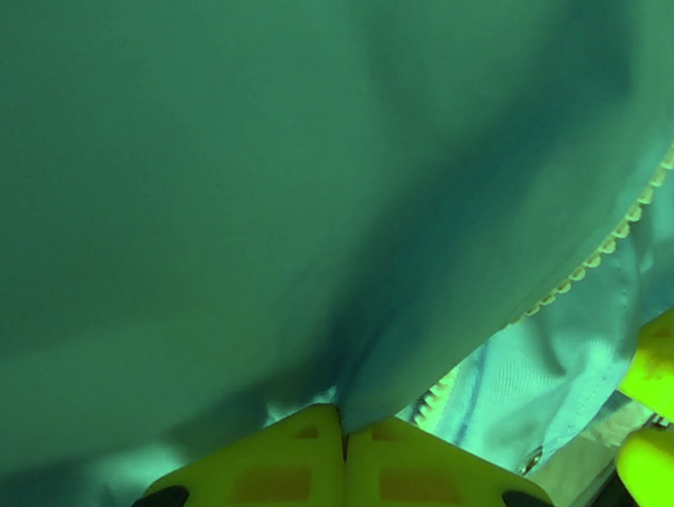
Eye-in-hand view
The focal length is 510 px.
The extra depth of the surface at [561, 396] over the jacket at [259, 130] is 5.7 cm.
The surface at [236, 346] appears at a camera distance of 9.0 cm.
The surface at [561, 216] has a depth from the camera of 11.5 cm.
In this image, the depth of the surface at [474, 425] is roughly 12.9 cm.
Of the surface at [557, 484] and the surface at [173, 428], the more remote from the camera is the surface at [557, 484].
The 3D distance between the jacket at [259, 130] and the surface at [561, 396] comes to 11.2 cm.
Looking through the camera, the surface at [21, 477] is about 7.1 cm away.
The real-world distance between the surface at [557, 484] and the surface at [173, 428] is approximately 25.0 cm.
